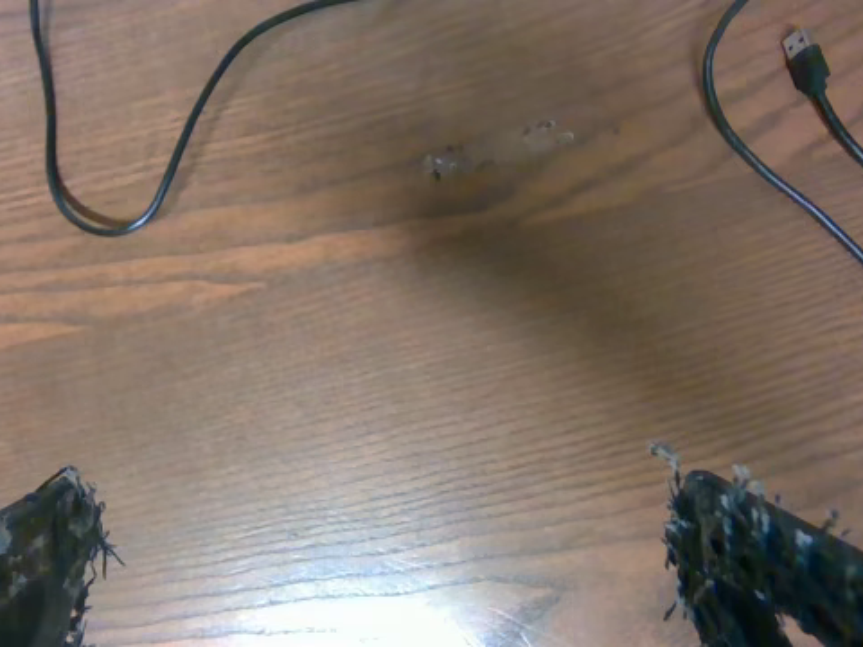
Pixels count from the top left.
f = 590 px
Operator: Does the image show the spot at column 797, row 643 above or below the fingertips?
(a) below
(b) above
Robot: a
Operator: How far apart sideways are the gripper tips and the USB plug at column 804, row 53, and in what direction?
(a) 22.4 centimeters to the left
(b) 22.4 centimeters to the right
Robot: b
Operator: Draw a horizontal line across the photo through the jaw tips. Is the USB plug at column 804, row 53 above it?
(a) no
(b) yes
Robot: b
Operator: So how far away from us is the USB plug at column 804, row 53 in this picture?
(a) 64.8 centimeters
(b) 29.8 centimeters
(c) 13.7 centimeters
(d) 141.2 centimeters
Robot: b
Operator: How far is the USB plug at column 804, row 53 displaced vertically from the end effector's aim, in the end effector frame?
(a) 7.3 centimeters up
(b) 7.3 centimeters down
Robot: a
